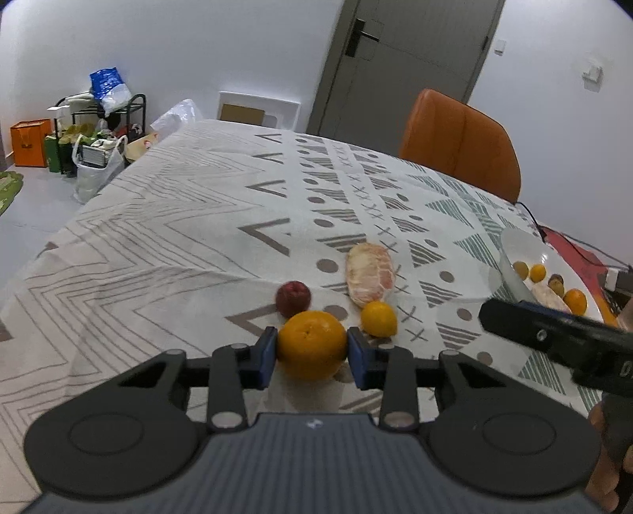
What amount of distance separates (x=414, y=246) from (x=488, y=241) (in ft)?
0.523

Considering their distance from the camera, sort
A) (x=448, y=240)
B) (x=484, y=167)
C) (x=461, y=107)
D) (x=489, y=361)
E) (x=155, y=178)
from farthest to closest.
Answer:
1. (x=484, y=167)
2. (x=461, y=107)
3. (x=448, y=240)
4. (x=155, y=178)
5. (x=489, y=361)

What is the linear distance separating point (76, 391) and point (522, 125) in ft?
5.269

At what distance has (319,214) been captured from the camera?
0.920ft

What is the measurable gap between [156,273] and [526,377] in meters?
0.311

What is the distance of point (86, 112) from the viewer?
3.923 ft

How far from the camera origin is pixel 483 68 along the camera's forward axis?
49.04 inches

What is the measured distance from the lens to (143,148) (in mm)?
1337

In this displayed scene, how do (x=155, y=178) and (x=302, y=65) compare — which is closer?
(x=155, y=178)

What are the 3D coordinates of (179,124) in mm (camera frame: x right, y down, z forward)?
(-690, -714, 1270)

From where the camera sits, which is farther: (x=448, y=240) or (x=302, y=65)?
(x=302, y=65)

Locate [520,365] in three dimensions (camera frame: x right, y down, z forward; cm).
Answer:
(18.5, 9.1, 20.4)

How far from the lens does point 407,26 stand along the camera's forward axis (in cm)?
114.6

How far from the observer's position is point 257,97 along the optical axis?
4.587 feet

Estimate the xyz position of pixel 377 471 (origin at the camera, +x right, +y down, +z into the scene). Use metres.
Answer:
(0.012, 0.038, 0.044)

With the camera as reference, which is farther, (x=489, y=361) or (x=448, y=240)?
(x=448, y=240)

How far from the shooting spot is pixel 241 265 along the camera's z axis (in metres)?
0.209

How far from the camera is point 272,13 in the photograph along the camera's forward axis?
3.605 ft

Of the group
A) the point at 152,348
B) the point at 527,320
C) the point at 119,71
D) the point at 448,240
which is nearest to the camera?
the point at 527,320

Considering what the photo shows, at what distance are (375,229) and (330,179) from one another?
11.1 centimetres

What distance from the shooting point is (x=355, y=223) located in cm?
28.2

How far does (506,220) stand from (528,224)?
3.43 inches

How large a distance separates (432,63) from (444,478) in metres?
1.833
